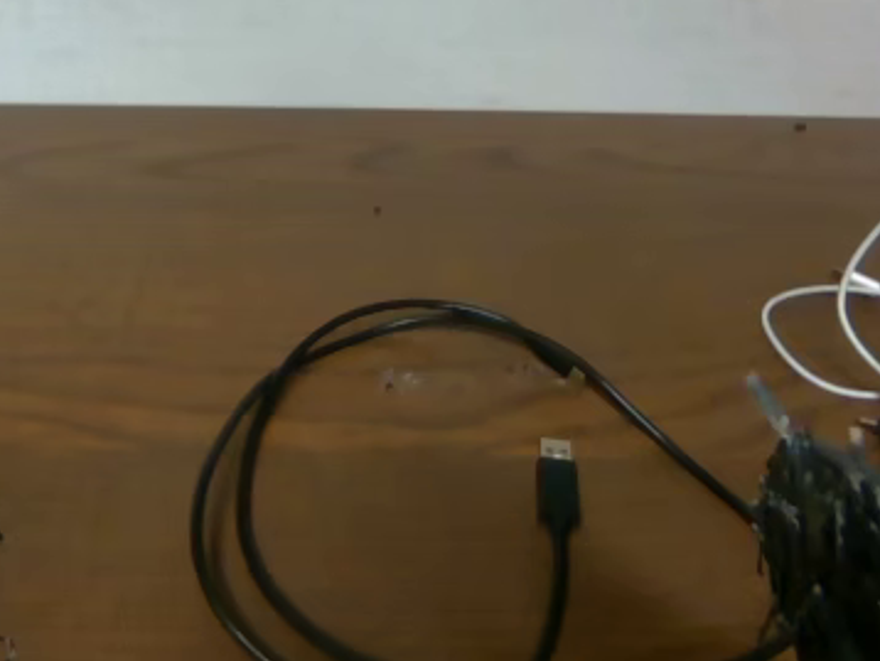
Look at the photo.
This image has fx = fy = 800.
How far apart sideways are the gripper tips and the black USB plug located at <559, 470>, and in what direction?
That's 81 millimeters right.
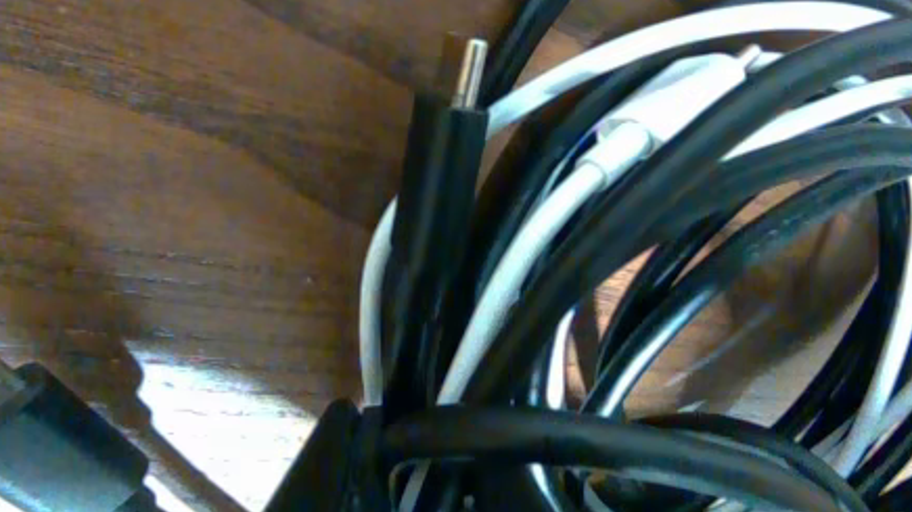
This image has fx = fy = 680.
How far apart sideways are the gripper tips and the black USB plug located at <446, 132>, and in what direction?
That's 5 millimeters right.
